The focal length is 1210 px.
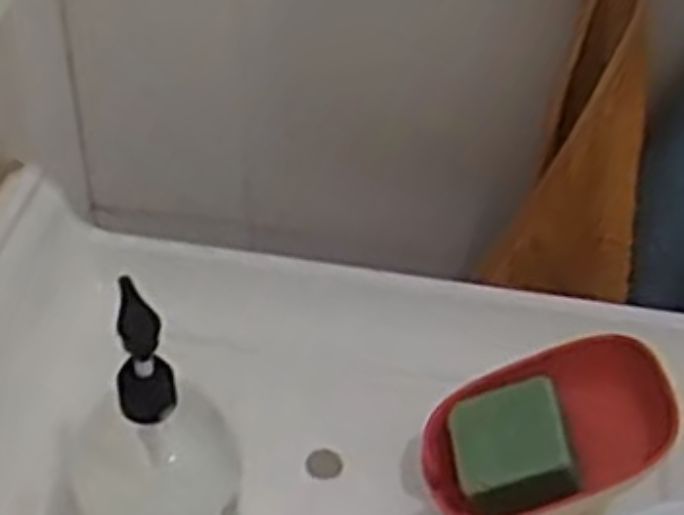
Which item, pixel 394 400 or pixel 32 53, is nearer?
pixel 394 400

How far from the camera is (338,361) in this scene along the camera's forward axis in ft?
2.38

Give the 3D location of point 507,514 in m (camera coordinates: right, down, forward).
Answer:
(0.083, 0.128, 0.604)

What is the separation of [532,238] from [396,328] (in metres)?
0.11

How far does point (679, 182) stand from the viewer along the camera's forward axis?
768 millimetres

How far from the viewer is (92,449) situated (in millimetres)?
593

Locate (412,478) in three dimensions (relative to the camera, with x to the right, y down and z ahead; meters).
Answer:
(0.039, 0.122, 0.665)

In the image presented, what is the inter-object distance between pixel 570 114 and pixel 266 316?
226 millimetres

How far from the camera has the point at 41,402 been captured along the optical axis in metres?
0.70

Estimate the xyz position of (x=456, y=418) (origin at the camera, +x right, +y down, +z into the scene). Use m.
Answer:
(0.060, 0.084, 0.630)

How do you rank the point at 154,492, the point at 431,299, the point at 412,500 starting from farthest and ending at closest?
the point at 431,299
the point at 412,500
the point at 154,492

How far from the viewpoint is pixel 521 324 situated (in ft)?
2.37

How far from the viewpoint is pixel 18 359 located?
706 mm

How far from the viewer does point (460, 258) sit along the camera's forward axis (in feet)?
3.06

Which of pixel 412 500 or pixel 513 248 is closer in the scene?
pixel 412 500

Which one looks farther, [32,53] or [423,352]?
[32,53]

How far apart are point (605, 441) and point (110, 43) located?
1.484 ft

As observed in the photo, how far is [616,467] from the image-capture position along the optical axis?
59.9cm

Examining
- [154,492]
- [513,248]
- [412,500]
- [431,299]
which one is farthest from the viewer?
[513,248]

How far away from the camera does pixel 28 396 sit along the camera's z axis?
0.70 m

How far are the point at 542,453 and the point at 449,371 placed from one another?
125mm

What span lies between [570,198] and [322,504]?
0.24 meters

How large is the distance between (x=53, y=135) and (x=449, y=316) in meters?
0.33
